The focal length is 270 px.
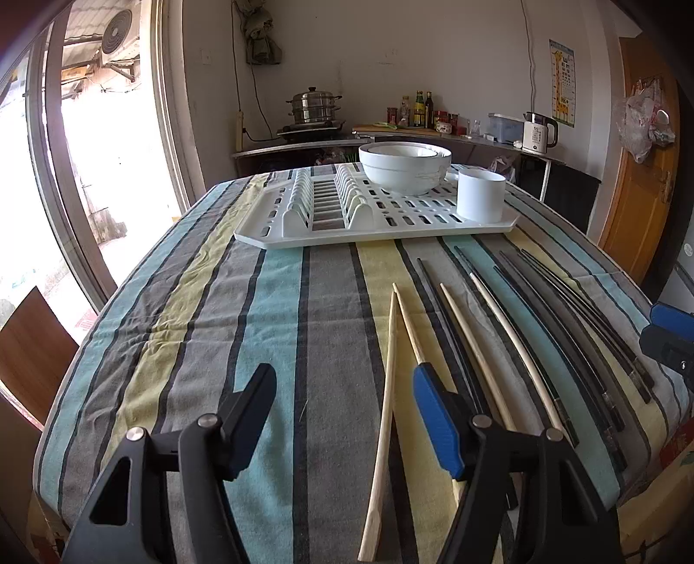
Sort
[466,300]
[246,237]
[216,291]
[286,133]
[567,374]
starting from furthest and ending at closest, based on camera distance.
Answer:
[286,133]
[246,237]
[216,291]
[466,300]
[567,374]

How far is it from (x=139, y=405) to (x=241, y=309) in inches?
4.79

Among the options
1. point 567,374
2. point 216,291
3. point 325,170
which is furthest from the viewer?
point 325,170

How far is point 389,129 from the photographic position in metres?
1.10

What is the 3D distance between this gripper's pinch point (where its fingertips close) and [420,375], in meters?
0.04

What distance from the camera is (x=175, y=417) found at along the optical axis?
0.14m

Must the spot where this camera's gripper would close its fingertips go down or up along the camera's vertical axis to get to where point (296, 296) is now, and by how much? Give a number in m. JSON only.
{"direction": "up", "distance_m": 0.037}

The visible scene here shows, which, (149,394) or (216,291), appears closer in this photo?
(149,394)

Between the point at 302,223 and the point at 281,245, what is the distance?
0.127 ft

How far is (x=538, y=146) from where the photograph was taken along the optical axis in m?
0.95

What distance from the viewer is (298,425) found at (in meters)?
0.14

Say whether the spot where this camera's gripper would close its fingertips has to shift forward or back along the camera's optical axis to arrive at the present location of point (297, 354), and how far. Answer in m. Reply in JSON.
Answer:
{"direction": "forward", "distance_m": 0.052}

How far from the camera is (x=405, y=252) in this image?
0.907 feet

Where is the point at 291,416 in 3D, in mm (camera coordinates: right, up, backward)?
(-30, -70, -146)

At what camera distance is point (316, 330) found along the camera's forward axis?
0.20m

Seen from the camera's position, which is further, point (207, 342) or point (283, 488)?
point (207, 342)

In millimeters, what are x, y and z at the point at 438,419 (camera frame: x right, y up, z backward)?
(33, -42, -82)

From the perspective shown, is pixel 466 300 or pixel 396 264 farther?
pixel 396 264

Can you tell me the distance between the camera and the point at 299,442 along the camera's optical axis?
0.13 metres

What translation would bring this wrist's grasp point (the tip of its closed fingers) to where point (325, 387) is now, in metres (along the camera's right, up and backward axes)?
(-0.011, -0.021, -0.030)

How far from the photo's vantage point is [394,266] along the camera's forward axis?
258 mm

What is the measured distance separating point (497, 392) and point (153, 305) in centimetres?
32.0

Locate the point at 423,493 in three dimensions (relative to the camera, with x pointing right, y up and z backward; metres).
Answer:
(0.041, -0.099, -0.104)

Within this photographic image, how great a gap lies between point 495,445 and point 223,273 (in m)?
0.28

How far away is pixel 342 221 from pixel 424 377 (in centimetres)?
26.0

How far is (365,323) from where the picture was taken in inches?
7.91

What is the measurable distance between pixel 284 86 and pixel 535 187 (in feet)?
5.64
